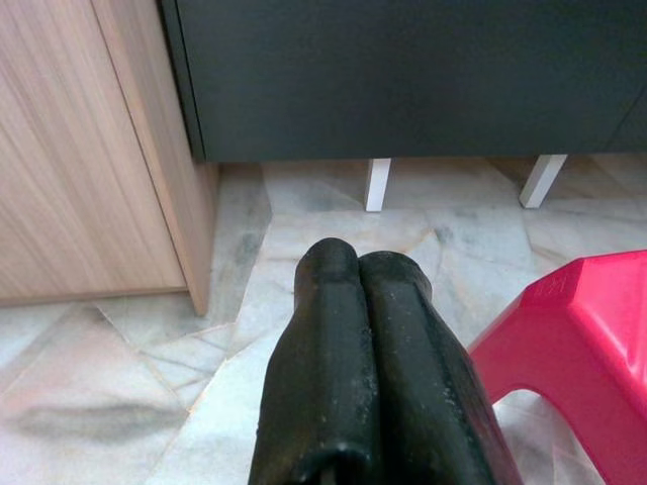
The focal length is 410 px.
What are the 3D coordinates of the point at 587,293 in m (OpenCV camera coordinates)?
(0.171, 0.034, 0.270)

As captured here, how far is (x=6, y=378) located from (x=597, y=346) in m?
0.797

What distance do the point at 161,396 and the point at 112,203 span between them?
0.315 metres

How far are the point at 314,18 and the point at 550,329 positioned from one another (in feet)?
1.583

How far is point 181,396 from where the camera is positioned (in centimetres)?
64.4

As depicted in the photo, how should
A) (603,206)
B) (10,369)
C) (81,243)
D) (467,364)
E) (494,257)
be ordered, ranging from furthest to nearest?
(603,206) > (494,257) > (10,369) > (81,243) > (467,364)

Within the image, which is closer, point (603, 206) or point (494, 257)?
point (494, 257)

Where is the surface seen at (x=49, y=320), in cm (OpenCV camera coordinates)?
(-49.2, 14.0, 71.8)

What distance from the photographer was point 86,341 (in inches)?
27.45

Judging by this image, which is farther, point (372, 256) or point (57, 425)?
point (57, 425)

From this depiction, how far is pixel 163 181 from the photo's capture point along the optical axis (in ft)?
1.688

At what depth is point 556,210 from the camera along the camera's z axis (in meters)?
0.989

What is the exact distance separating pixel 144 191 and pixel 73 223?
116mm

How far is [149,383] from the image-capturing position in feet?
2.148

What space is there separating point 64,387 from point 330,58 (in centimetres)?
65.1

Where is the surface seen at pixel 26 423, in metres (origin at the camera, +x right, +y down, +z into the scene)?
(-0.446, 0.270, 0.604)

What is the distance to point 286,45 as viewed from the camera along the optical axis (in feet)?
1.877

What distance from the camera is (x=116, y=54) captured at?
1.299 feet

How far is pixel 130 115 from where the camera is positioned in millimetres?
443

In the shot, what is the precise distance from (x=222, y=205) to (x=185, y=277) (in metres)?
0.318

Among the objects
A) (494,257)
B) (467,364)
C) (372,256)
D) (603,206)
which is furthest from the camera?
(603,206)

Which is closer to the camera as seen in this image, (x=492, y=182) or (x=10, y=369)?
(x=10, y=369)

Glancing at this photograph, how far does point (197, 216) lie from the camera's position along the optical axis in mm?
706
